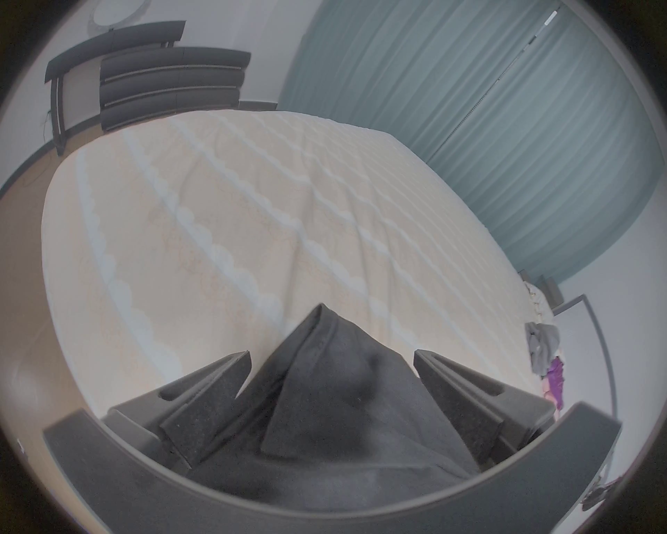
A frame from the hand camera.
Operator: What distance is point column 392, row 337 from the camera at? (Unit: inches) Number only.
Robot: 7
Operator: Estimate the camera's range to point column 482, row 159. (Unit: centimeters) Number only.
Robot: 97
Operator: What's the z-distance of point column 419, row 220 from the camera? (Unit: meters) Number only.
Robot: 0.35
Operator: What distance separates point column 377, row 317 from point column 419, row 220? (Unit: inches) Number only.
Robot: 11
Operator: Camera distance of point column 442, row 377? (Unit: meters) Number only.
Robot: 0.06
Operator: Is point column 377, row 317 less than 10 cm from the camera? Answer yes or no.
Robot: No
